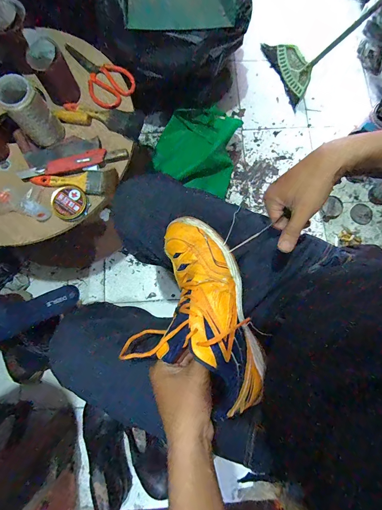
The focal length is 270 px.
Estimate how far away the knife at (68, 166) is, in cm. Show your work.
Edge pixels: (20, 178), (106, 154)
Actual size across the line of sight ≈ 18.5 cm
Size in the image = √((106 - 20)² + (178 - 154)²) = 89 px
Depth = focal length × actual size / size in the image = 270 × 18.5 / 89 = 56.1 cm
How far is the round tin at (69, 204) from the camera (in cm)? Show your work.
Edge pixels: (50, 204), (89, 204)
Actual size across the line of sight ≈ 7.7 cm
Size in the image = 89 - 50 = 39 px
Depth = focal length × actual size / size in the image = 270 × 7.7 / 39 = 53.3 cm
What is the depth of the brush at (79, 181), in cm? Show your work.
Edge pixels: (30, 182), (118, 174)
Actual size across the line of sight ≈ 18.6 cm
Size in the image = √((118 - 30)² + (182 - 174)²) = 88 px
Depth = focal length × actual size / size in the image = 270 × 18.6 / 88 = 57.1 cm
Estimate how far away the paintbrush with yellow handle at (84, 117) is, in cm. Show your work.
Edge pixels: (54, 111), (140, 133)
Actual size across the line of sight ≈ 19.3 cm
Size in the image = √((140 - 54)² + (133 - 111)²) = 89 px
Depth = focal length × actual size / size in the image = 270 × 19.3 / 89 = 58.6 cm
